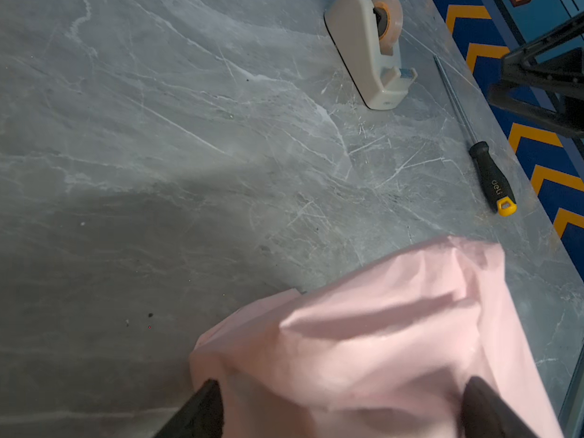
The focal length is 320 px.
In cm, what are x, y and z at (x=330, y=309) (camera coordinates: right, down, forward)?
(1.1, 2.2, 8.2)

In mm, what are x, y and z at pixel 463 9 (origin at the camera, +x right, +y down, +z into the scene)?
(322, -368, 546)

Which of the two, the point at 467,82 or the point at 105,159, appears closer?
the point at 105,159

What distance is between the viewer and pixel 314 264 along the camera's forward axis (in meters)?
0.233

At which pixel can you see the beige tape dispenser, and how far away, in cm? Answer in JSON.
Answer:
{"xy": [368, 43], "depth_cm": 30.8}

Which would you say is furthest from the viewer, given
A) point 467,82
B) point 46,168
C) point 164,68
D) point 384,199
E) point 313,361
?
point 467,82

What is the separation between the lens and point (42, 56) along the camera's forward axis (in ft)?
0.668

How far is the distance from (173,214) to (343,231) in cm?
12.4

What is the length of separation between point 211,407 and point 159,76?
0.680ft

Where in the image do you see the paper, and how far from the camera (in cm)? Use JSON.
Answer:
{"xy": [368, 331], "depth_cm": 8.0}

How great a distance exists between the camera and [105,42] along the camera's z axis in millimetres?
223

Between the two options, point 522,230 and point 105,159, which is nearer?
point 105,159

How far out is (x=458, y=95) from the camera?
17.56 inches

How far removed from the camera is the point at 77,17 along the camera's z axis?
8.69 inches

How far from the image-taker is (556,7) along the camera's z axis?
1.437 feet

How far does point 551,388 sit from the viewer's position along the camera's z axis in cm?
31.3

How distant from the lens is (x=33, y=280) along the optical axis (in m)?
0.167

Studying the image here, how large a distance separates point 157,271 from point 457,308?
158 millimetres

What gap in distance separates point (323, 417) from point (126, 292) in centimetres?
13.7
